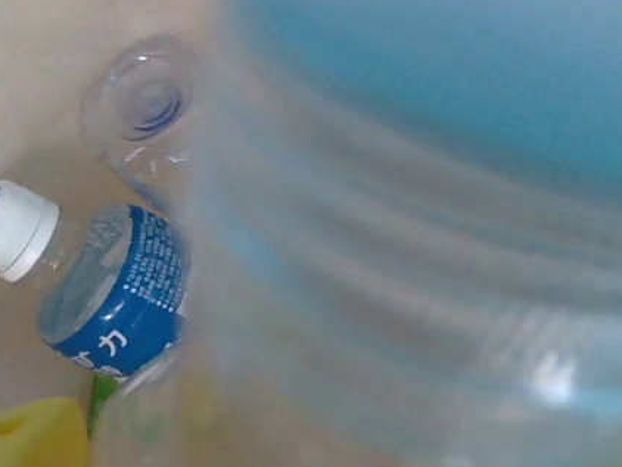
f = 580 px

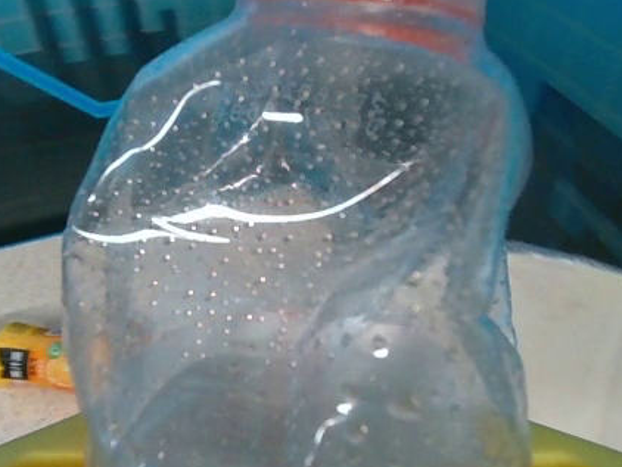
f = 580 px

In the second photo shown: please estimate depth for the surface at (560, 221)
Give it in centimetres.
40.8 centimetres
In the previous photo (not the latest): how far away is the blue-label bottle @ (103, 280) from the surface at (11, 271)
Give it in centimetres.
3.3 centimetres
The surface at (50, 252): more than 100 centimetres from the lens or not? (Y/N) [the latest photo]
N
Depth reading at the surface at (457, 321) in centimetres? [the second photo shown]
6.5 centimetres
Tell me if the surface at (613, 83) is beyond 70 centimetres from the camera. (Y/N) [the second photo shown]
N
